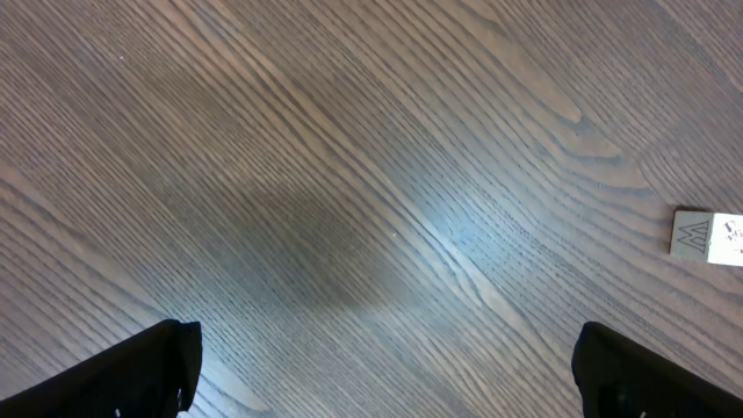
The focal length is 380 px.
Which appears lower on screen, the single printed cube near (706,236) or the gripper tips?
The gripper tips.
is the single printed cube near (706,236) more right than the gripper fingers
Yes.
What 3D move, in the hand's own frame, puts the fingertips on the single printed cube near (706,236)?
Right by 20.6 centimeters, down by 4.3 centimeters, forward by 12.9 centimeters.
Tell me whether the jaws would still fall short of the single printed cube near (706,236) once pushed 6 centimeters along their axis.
Yes.
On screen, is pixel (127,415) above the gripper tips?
No.
